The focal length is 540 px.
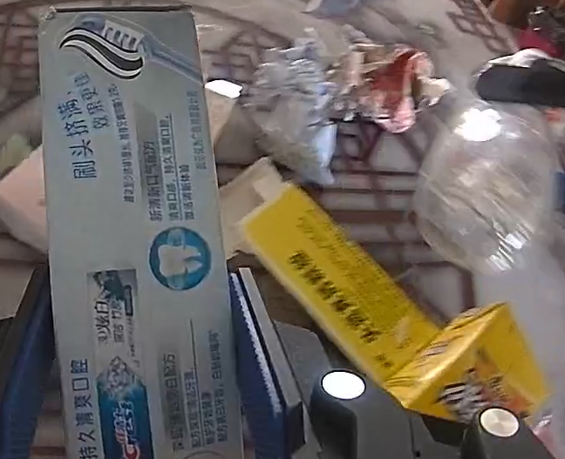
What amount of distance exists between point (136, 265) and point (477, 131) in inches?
5.97

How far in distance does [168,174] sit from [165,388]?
0.145 feet

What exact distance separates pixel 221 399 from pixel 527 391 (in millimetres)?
180

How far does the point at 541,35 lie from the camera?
227.0 centimetres

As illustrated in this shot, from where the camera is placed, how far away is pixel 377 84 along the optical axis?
14.84 inches

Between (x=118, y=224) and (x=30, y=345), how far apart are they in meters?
0.030

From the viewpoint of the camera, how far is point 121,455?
3.74 inches

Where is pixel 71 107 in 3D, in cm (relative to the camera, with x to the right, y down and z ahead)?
(-4.3, -2.5, 10.2)

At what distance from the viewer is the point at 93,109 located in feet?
0.341

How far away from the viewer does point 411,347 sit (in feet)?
0.814

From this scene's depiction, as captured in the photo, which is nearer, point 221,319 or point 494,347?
point 221,319

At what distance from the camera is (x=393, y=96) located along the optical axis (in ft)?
1.233

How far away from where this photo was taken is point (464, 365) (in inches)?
8.30

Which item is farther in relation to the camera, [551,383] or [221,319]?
[551,383]

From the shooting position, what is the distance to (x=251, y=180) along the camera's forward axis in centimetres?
32.3

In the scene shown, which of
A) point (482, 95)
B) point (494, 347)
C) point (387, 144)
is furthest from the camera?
point (387, 144)

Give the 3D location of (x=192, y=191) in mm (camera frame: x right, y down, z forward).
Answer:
(-19, -8, 111)

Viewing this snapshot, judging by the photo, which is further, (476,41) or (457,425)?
(476,41)

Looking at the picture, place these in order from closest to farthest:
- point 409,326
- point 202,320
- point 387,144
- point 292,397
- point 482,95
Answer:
point 292,397, point 202,320, point 482,95, point 409,326, point 387,144

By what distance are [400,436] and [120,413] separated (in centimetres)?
5.3

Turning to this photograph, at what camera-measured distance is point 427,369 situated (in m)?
0.216

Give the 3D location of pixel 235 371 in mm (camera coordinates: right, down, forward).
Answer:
(-9, 30, 109)

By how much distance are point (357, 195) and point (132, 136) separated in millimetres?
263
